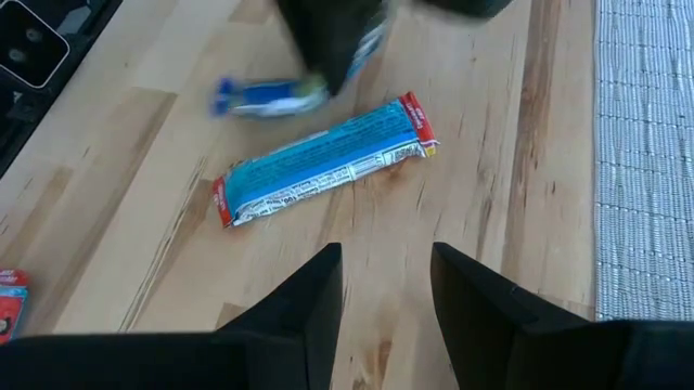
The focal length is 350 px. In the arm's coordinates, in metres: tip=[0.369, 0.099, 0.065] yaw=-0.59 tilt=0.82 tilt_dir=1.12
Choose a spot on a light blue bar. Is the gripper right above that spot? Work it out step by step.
Light blue bar: at (324, 160)
Where the gripper would land: (394, 297)
Gap right in the picture: about -0.033 m
Gap up in the picture: about 0.067 m
Picture right, in the arm's axes = (cos(yaw), sin(yaw)) = (cos(-0.59), sin(-0.59)) = (0.831, -0.556)
Picture up, in the arm's axes = (-sin(yaw), cos(yaw)) = (0.556, 0.831)
Move = gap right * picture right + gap up * picture up = -0.033 * (0.831, -0.556) + 0.067 * (0.556, 0.831) = (0.010, 0.074) m
New position = tip + move = (0.369, 0.099) + (0.010, 0.074) = (0.379, 0.173) m
Distance to move = sqrt(0.010^2 + 0.074^2) = 0.075 m
Lined up (within 0.02 m)? 0.075 >= 0.02, so no
